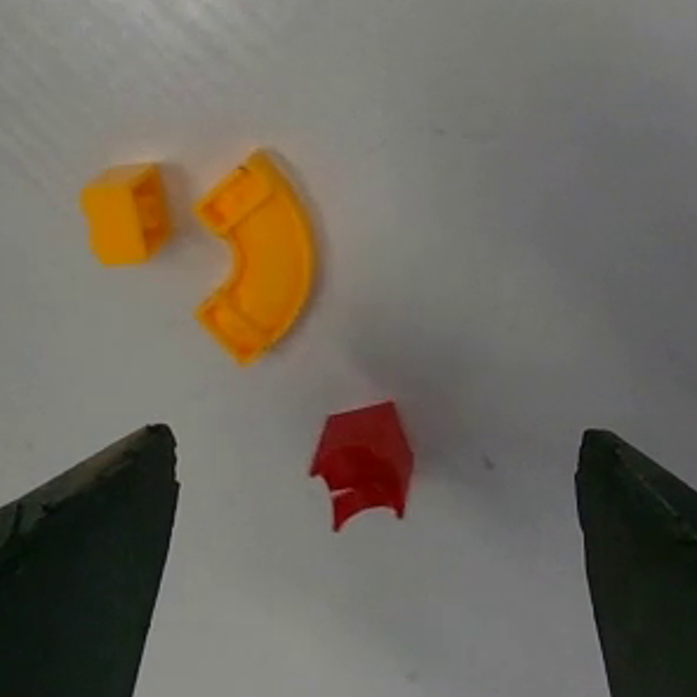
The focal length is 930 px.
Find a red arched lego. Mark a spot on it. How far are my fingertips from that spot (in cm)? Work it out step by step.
Where the fingertips would meet: pixel (372, 449), depth ~ 14.9 cm
Red arched lego: pixel (363, 457), depth ~ 19.2 cm
Forward = object depth - fingertip depth = 19.2 - 14.9 = 4.3 cm
Right of the fingertips ~ -0.3 cm
Down from the fingertips ~ 0.7 cm
Total distance = sqrt(forward**2 + right**2 + down**2) = sqrt(4.3**2 + (-0.3)**2 + 0.7**2) = 4.4 cm
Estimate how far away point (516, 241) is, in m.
0.184
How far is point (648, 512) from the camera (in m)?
0.105
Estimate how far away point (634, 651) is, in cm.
11.0
